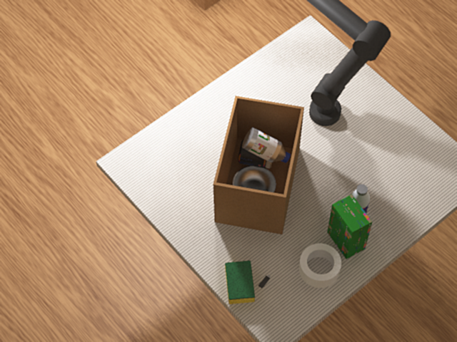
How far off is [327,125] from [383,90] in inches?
9.03

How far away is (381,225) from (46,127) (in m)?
1.540

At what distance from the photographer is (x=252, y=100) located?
273.3 centimetres

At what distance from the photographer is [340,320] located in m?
3.325

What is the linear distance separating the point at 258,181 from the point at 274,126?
0.169m

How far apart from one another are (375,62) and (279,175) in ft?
3.997

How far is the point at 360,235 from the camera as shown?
8.614 feet

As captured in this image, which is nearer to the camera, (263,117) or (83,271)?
(263,117)

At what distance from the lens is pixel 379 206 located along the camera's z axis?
280.5 cm

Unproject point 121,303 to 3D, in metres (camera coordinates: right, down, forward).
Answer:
(-0.376, 0.464, 3.362)

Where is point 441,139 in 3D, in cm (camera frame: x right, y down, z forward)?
(64.8, -9.7, 292.3)

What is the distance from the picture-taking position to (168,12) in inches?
158.86

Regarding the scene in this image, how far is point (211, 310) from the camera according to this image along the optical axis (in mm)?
3347

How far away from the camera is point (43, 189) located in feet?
11.811

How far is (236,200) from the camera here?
8.666ft

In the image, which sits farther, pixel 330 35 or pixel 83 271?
pixel 83 271

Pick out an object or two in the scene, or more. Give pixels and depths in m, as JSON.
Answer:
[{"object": "bottle", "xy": [265, 147], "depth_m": 2.710}]

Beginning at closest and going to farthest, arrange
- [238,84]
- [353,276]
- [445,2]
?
[353,276], [238,84], [445,2]
